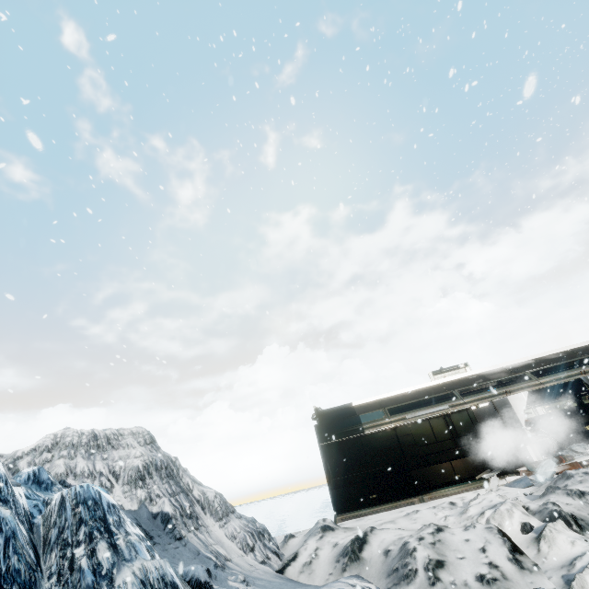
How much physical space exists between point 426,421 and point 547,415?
1264 cm

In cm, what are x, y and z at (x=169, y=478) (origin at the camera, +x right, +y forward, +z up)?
(-388, 916, -571)

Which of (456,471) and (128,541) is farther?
(456,471)

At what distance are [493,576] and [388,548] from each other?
2595 millimetres

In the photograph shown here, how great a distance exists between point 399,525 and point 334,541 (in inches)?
88.5

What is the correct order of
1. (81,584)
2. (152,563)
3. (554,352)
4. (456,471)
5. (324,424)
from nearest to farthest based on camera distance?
(81,584), (152,563), (456,471), (324,424), (554,352)

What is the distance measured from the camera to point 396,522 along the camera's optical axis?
9953 millimetres

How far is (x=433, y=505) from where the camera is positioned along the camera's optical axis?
35.8 feet

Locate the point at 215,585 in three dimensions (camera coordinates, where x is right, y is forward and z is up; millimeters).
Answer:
(-1565, 5855, -5791)

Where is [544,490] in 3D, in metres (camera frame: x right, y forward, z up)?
(8.07, 9.52, -6.35)

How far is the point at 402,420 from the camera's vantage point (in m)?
14.1

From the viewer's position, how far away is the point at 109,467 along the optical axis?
8828 millimetres

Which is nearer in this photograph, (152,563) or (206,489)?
(152,563)

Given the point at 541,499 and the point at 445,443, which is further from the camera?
the point at 445,443

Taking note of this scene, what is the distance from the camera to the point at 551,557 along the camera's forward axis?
6.57 metres

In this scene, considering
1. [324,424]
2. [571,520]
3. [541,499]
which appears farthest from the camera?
[324,424]

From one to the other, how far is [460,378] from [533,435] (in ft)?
14.8

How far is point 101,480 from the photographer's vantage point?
8.23 metres

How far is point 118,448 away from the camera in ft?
31.1

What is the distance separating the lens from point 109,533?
16.6ft

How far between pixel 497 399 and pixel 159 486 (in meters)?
13.9

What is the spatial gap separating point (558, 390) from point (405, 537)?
758 inches

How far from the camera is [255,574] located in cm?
772
